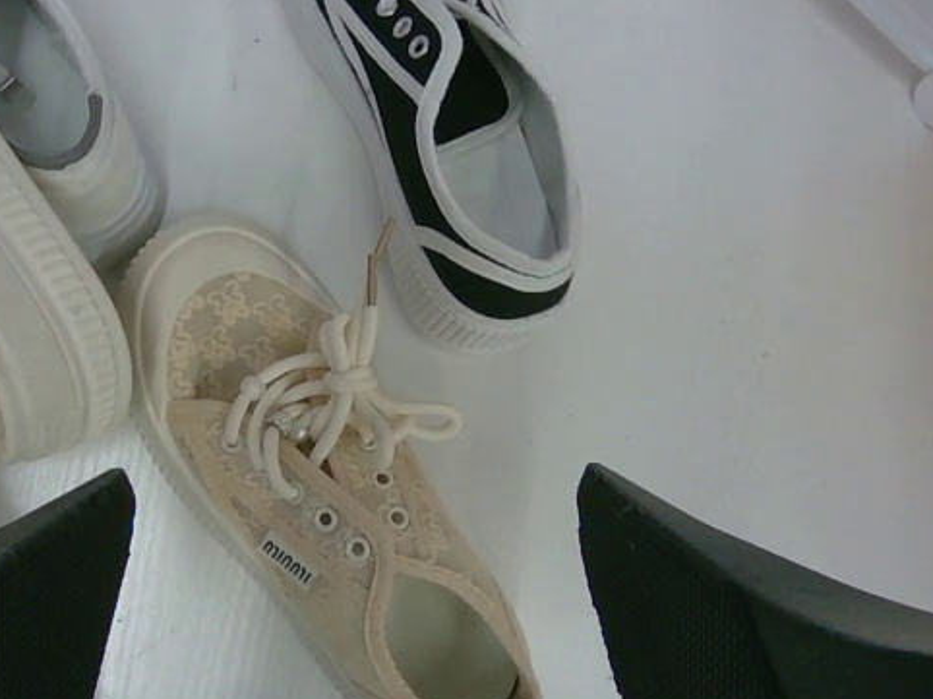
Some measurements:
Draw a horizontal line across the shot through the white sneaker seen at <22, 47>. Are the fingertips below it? Yes
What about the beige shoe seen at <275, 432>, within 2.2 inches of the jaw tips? No
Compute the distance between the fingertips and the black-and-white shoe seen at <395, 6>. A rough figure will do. 9 inches
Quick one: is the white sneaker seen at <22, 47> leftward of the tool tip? Yes
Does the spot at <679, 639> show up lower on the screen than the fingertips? Yes
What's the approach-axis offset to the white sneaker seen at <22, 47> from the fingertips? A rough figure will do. 9 inches
